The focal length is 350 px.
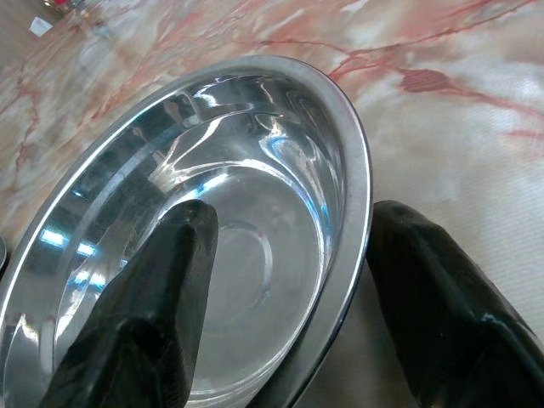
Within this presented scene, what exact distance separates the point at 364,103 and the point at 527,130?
61 mm

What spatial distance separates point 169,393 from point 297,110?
95 mm

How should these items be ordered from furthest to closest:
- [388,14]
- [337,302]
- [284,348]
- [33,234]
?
1. [388,14]
2. [33,234]
3. [284,348]
4. [337,302]

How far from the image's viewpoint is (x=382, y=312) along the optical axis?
0.09m

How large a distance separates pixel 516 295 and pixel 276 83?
9.5cm

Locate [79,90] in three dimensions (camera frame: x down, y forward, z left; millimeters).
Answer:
(-137, 417, 237)

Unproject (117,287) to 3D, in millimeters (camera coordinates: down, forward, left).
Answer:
(16, 64, 29)

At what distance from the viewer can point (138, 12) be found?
1.525ft

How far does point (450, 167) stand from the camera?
4.41 inches

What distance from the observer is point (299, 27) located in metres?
0.21

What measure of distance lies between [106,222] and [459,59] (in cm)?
17.2

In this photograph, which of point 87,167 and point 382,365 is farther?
point 87,167

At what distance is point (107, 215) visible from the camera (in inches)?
6.44

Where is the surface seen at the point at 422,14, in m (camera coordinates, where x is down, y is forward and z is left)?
(-0.089, 0.160, -0.072)

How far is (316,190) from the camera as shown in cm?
12.5

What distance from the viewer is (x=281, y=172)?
0.14 meters

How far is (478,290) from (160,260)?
60 millimetres

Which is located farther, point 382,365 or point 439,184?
point 439,184

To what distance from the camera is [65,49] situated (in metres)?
0.62

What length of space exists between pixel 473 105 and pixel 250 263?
0.328ft

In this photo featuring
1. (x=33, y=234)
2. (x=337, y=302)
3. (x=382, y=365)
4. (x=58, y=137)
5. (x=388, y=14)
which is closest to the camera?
(x=337, y=302)

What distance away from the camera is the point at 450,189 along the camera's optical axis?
10.7cm

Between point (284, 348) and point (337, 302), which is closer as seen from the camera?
point (337, 302)
